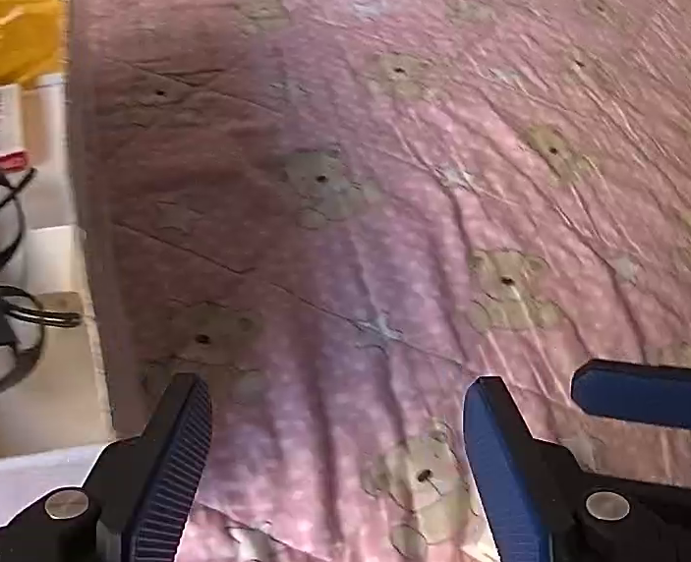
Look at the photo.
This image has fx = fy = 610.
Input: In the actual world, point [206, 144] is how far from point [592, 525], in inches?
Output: 13.3 inches
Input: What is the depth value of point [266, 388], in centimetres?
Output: 29.3 centimetres
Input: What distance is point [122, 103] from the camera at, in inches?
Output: 14.9 inches
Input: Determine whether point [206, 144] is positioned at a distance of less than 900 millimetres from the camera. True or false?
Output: true
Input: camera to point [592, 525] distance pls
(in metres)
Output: 0.075 metres
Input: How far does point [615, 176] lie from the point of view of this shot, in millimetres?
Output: 416 millimetres
